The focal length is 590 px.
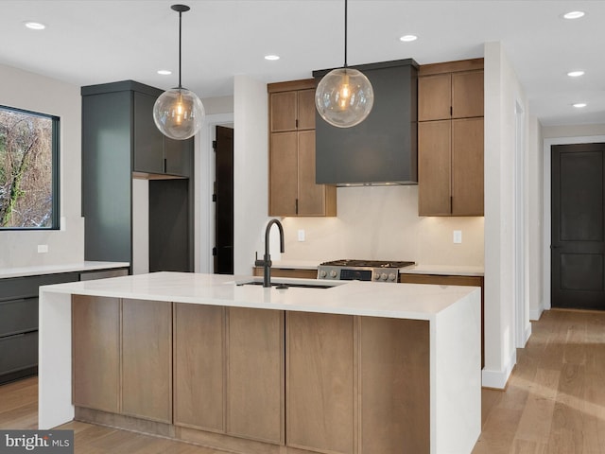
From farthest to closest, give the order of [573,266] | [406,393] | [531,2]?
[573,266], [531,2], [406,393]

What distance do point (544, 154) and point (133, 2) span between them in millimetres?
6461

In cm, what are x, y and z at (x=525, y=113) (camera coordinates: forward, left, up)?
(621, -233, 119)

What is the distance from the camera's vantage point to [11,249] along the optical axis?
16.7 ft

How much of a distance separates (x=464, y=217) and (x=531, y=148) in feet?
8.85

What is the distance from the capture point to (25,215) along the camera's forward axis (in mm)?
5289

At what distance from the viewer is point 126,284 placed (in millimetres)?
3547

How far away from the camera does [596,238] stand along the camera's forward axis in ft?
26.9

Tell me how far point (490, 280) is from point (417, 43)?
1895 millimetres

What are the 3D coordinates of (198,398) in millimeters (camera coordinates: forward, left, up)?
(3299, 582, -956)

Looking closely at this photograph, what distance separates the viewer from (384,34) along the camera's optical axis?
14.0 ft

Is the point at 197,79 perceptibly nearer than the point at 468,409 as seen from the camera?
No

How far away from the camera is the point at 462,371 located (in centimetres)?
292

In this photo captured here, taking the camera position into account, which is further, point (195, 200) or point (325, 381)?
point (195, 200)

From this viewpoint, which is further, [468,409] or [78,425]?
[78,425]

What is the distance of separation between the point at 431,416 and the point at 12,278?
349cm

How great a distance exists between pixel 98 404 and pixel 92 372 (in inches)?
7.8

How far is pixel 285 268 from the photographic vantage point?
213 inches

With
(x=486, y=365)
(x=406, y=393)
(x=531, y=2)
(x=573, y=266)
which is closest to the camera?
(x=406, y=393)

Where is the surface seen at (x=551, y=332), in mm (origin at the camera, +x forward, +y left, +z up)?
(6668, -2806, -1187)

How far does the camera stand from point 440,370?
2.54 m

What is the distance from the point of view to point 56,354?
11.9 ft

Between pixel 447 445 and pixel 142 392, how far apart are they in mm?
1797
